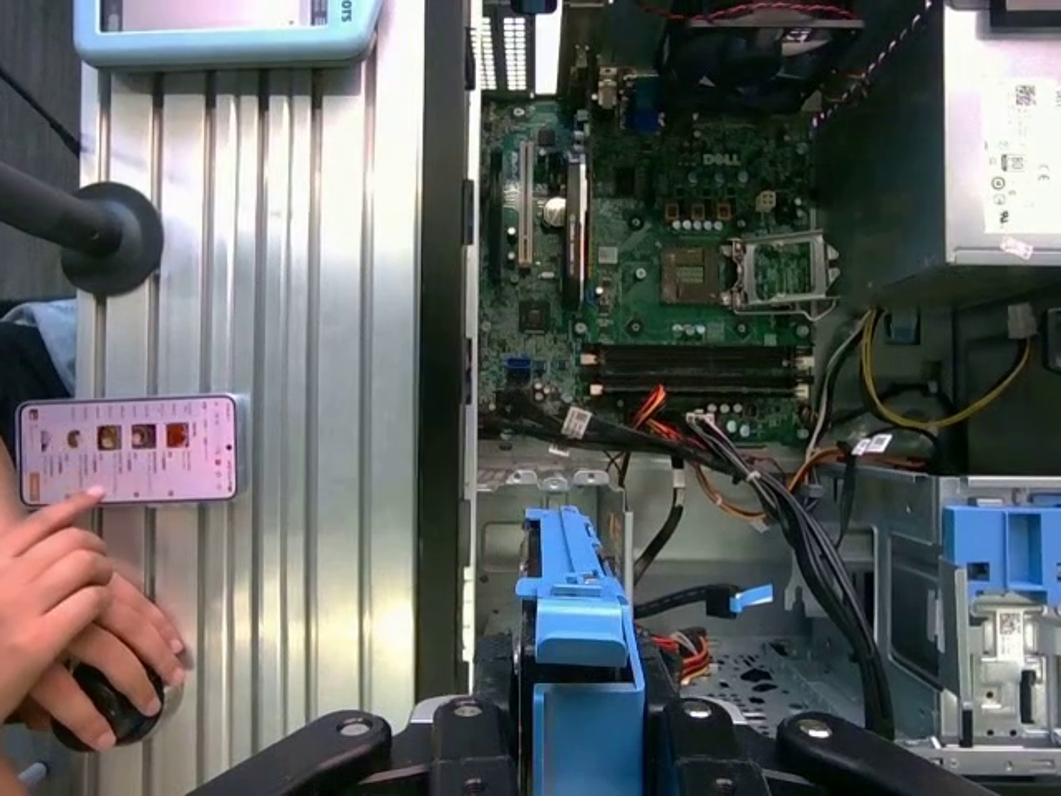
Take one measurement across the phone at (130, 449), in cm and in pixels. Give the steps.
True span ≈ 7.4 cm
Edges: (129, 399), (133, 502)
Span in pixels = √((133 − 129)² + (502 − 399)²) = 103 px
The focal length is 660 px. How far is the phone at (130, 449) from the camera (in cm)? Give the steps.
Distance = focal length × true span / span in pixels = 660 × 7.4 / 103 = 47.4 cm
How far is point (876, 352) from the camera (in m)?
0.473
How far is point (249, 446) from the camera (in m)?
0.478
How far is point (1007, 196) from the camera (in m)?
0.328
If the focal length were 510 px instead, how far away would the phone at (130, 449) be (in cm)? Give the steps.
Distance = focal length × true span / span in pixels = 510 × 7.4 / 103 = 36.6 cm
